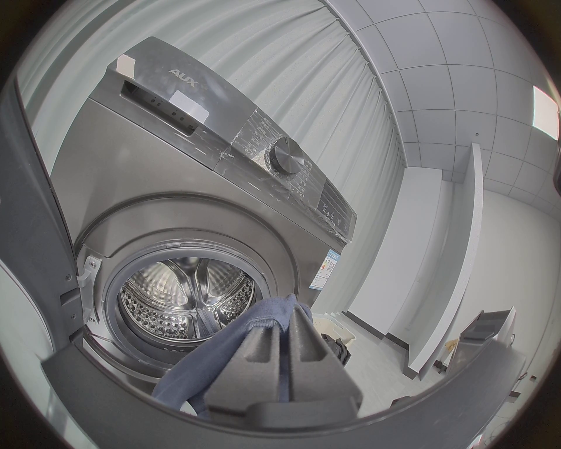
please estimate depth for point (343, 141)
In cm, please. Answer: Roughly 114.0 centimetres.
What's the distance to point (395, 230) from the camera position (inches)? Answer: Roughly 82.9 inches.
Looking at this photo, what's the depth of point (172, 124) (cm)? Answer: Roughly 14.0 centimetres.
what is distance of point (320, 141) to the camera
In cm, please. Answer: Roughly 101.0 centimetres.
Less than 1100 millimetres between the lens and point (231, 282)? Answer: Yes.
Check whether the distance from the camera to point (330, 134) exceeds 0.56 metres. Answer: Yes.
